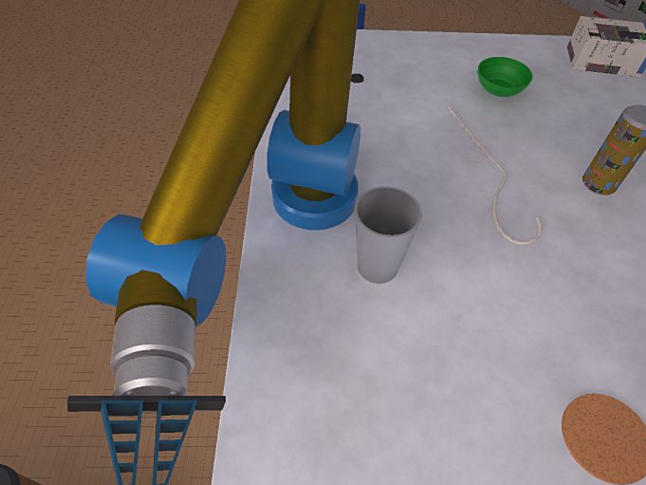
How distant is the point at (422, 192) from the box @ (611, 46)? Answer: 51 cm
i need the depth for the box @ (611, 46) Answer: 91 cm
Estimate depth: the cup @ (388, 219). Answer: 63 cm
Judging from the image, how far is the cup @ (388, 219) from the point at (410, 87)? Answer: 39 cm
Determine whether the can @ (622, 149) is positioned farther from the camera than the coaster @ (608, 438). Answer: yes
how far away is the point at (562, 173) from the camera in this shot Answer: 78 cm
